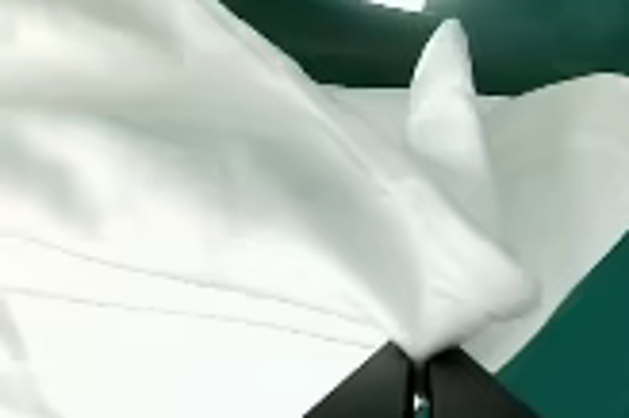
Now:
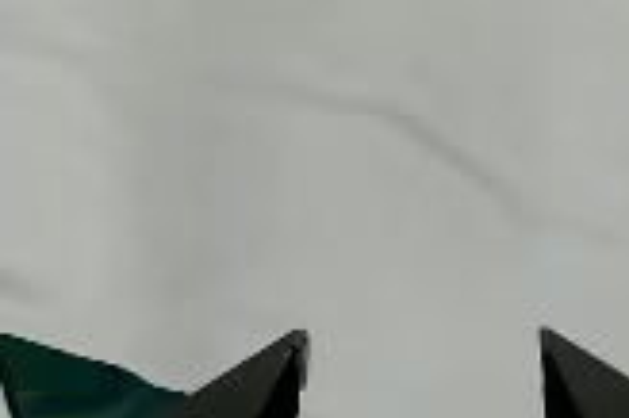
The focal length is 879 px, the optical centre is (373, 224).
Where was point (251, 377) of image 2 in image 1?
on the gripper
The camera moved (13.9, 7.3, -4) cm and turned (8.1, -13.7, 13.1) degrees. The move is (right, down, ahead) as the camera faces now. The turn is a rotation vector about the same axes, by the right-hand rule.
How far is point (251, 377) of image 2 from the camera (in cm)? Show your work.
Same point in image 1: it moves with the camera, so can't triangulate
Depth by eye ≈ 14.3 cm
